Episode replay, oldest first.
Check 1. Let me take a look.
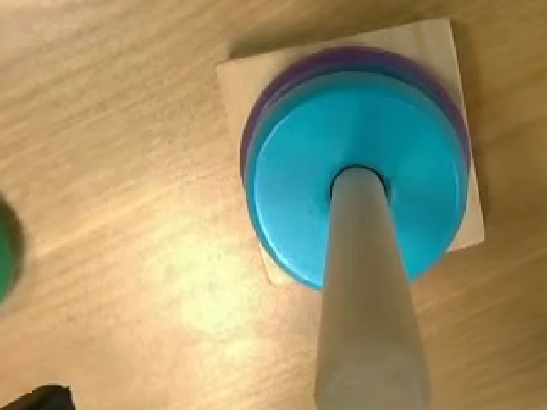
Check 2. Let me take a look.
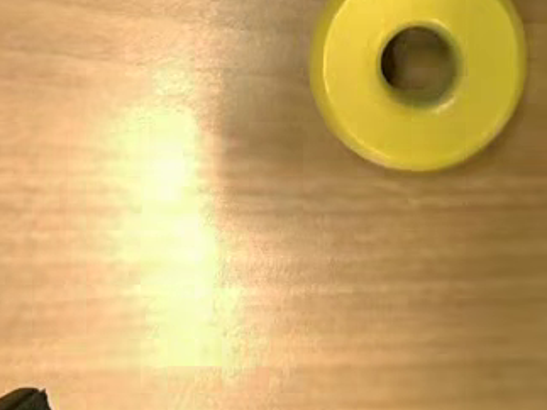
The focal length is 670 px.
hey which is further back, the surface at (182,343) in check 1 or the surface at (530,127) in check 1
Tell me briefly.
The surface at (182,343) in check 1, by depth.
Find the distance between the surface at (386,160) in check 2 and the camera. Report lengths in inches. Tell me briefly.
Close to 5.7 inches.
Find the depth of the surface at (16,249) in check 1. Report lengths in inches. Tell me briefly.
Estimated at 11.0 inches.
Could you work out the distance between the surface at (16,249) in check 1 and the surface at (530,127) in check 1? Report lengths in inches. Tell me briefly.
The distance is about 8.2 inches.
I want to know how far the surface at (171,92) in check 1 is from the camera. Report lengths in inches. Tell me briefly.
Maybe 10.1 inches.
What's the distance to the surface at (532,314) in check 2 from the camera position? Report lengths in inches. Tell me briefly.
Looks like 6.8 inches.
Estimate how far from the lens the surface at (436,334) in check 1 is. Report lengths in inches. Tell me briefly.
Roughly 10.7 inches.
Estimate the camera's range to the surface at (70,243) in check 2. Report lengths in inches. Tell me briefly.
Close to 7.1 inches.
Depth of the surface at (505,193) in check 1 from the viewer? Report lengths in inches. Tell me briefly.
10.0 inches.
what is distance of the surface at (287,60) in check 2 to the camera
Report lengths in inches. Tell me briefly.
Roughly 6.3 inches from the viewpoint.
